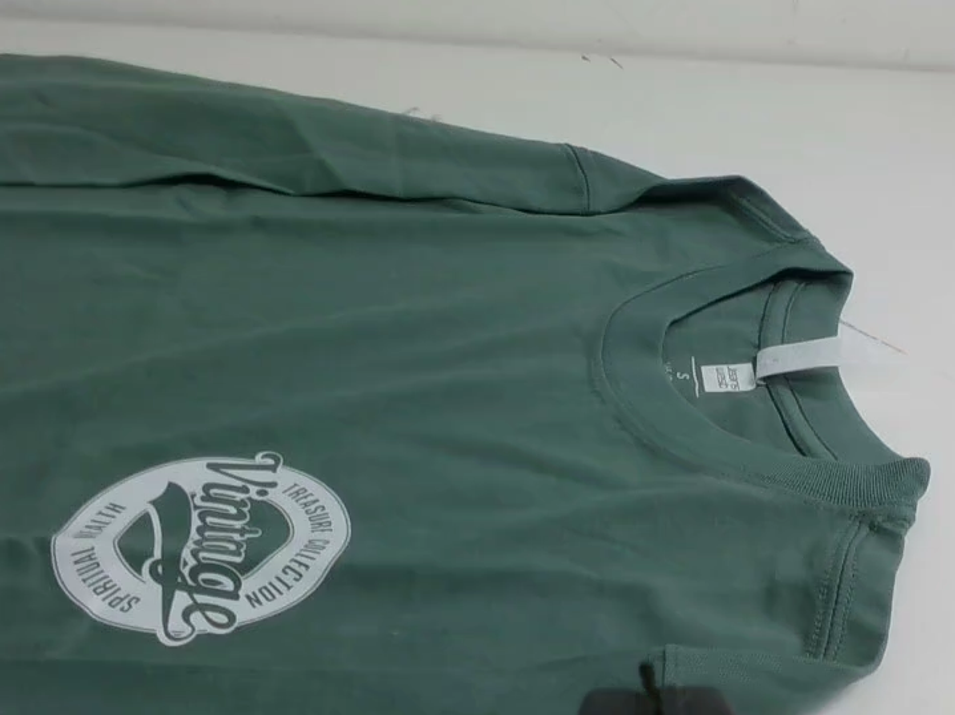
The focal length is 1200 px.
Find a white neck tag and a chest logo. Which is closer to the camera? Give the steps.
White neck tag: at (800, 356), depth ≈ 47.1 cm
Chest logo: at (197, 549), depth ≈ 35.4 cm
Comparison: 35.4 < 47.1
Closer: chest logo
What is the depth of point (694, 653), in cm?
33.4
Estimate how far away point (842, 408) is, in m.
0.444
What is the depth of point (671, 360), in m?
0.464
